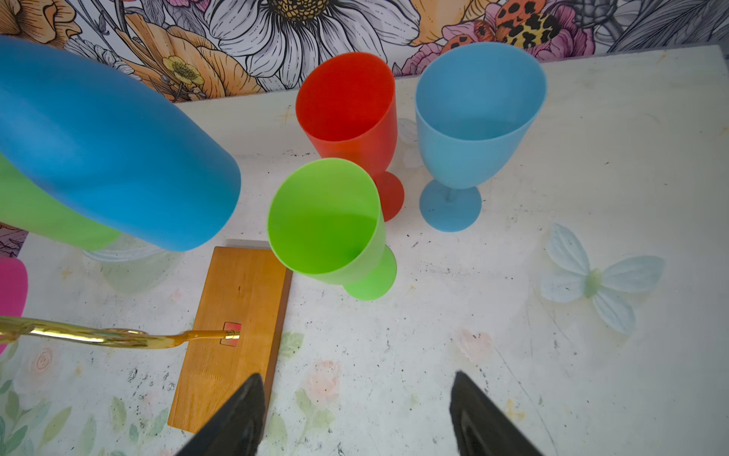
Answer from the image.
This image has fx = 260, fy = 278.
**In this image, which is closer: the spot at (192, 362) or the spot at (295, 200)?**
spot at (295, 200)

**Depth-wise, the spot at (549, 379) or the spot at (619, 118): which comes first?**
spot at (549, 379)

**For this image, determine the depth of the spot at (612, 24). Answer in cm. Leave out the unit.**
33.1

**Could you estimate how far the spot at (203, 334) is from the camera (cm)? Leave out the unit.**
27.8

**How much distance separates the camera from the spot at (388, 340) (cm)? Leave out the unit.**
29.9

